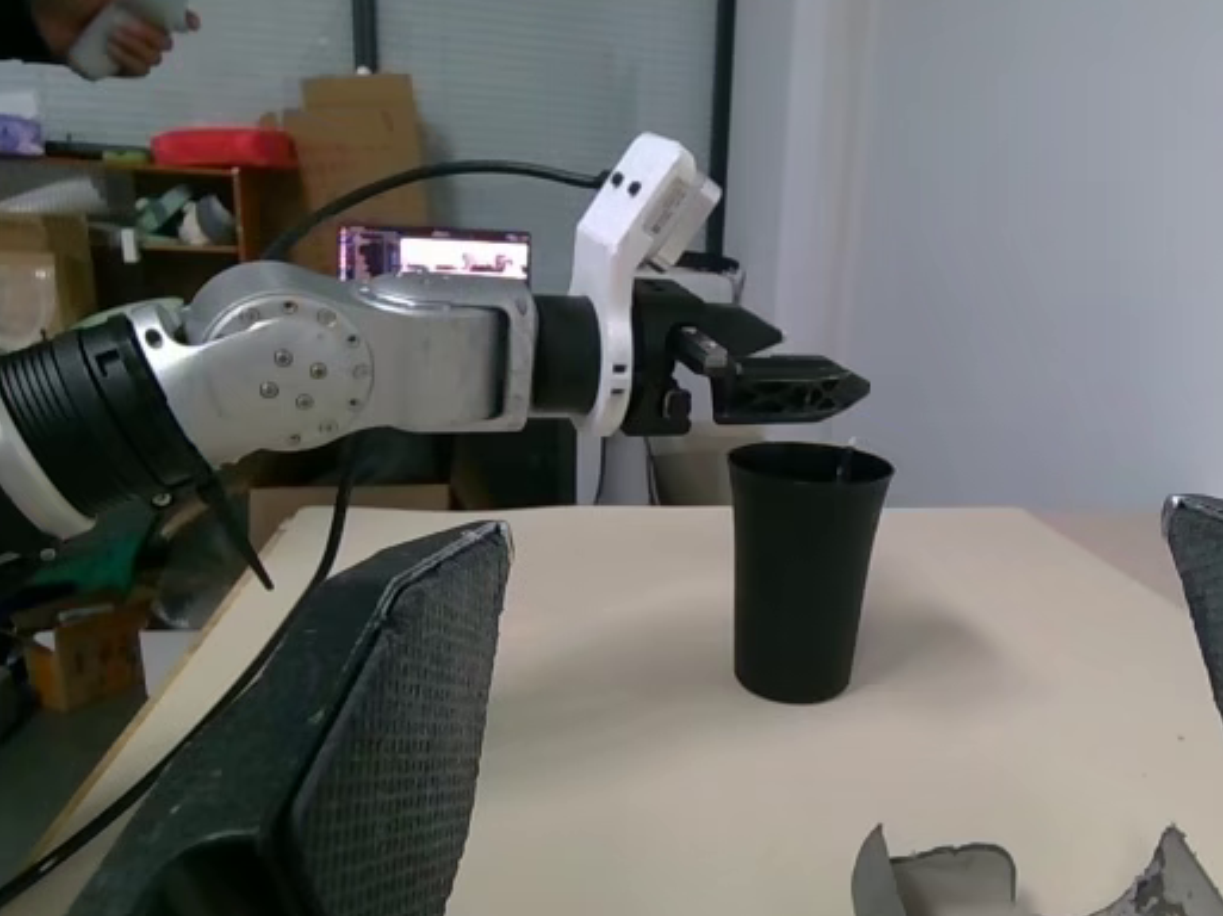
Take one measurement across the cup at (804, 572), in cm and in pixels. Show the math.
True span ~ 6.2 cm
Edge pixels: (735, 572), (866, 572)
Span in the image = 866 - 735 = 131 px
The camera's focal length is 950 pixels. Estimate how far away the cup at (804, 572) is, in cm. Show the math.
Distance from the camera = focal length * true span / span in the image = 950 * 6.2 / 131 = 45.0 cm
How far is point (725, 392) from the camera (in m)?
0.381
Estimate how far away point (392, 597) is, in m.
0.073
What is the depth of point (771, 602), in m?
0.443
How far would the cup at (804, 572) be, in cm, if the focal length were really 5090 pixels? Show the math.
Distance from the camera = focal length * true span / span in the image = 5090 * 6.2 / 131 = 240.9 cm
